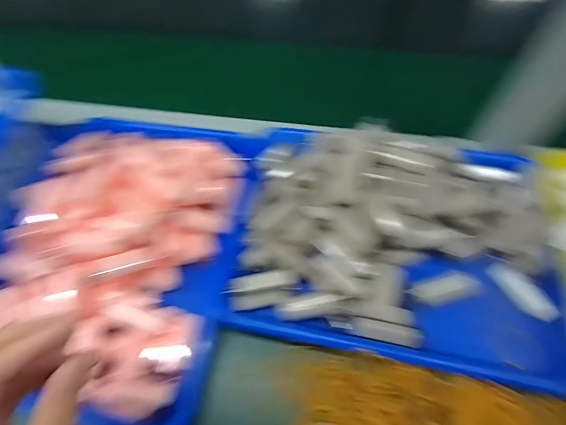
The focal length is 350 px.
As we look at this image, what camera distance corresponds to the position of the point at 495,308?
1.127 feet

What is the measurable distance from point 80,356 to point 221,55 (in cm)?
115.6

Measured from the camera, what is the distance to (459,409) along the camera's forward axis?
0.289 metres

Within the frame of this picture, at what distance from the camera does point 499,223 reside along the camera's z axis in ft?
1.215

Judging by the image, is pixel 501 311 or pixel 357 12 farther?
pixel 357 12

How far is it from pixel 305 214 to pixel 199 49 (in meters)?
1.053

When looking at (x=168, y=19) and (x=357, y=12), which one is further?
(x=168, y=19)

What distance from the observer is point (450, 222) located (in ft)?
1.189

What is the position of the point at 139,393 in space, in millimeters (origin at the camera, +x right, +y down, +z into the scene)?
(-125, 158, 291)

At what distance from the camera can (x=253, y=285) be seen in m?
0.342

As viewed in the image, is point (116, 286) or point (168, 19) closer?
point (116, 286)

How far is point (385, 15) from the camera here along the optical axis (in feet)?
3.366

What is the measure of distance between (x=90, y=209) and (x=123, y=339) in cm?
13.5

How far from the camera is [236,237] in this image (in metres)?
0.375

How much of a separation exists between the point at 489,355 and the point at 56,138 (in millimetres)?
519

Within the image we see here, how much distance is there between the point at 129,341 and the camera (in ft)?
1.006

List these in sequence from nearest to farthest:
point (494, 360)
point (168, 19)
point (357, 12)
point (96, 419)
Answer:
1. point (96, 419)
2. point (494, 360)
3. point (357, 12)
4. point (168, 19)

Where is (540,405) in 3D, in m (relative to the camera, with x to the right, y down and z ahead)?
(0.215, 0.163, 0.308)

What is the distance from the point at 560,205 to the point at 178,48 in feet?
3.707

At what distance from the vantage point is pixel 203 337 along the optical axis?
31.9 centimetres

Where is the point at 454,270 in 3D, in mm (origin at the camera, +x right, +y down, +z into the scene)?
(169, 59, 360)

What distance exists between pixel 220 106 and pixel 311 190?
3.102 feet

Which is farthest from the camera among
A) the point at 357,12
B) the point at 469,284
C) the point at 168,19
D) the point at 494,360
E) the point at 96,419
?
the point at 168,19
